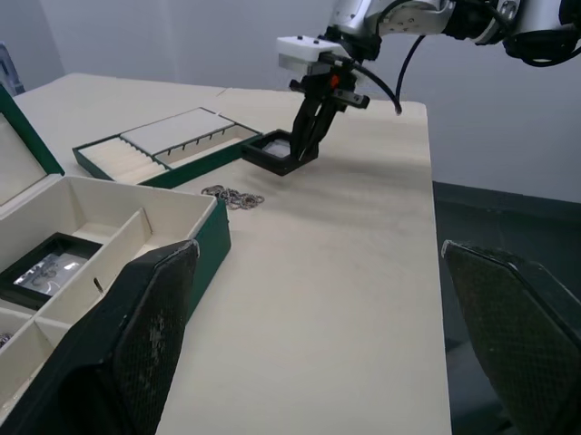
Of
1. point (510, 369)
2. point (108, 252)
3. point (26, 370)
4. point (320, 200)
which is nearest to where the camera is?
point (510, 369)

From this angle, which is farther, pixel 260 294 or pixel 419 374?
pixel 260 294

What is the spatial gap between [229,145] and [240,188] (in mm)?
106

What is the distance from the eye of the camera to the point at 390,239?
0.358 m

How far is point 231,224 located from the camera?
15.14 inches

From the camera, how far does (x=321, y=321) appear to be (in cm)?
28.6

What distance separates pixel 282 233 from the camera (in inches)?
14.60

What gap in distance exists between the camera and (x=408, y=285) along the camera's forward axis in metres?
0.311

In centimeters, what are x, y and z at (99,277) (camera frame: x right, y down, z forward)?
(-15.6, 4.9, 28.9)

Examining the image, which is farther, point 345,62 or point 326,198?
point 326,198

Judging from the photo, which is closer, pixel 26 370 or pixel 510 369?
pixel 510 369

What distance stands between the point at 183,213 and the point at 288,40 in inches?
7.35

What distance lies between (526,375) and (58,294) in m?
0.281

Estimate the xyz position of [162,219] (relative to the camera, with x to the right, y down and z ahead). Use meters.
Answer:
(-0.123, 0.002, 0.340)

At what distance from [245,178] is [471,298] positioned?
1.275 ft

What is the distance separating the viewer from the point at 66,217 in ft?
1.132

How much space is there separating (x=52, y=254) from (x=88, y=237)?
39mm

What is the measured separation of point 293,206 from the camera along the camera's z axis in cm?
40.8

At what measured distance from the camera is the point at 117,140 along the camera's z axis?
0.496m

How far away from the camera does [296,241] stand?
1.185 ft

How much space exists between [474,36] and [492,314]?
0.383 metres

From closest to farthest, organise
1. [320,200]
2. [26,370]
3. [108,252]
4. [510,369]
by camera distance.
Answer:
[510,369]
[26,370]
[108,252]
[320,200]

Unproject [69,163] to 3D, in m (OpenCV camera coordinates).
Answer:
(-0.304, -0.074, 0.486)
